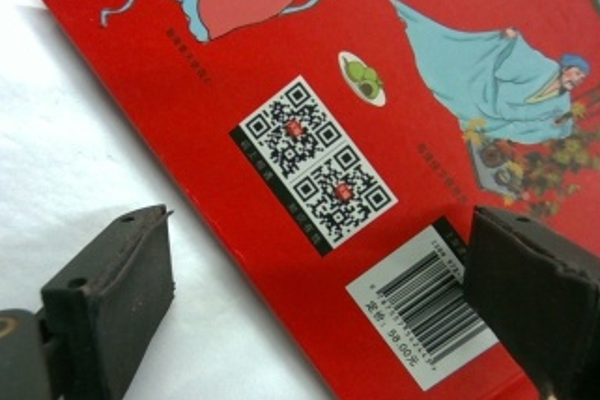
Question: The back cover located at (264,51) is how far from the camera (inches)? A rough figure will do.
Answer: Roughly 4 in.

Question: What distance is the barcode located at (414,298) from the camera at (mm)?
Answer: The barcode located at (414,298) sits about 103 mm away.

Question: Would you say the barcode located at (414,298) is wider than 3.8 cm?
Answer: No.

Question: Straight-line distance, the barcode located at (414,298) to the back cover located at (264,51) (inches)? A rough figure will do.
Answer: It's about 3 in.

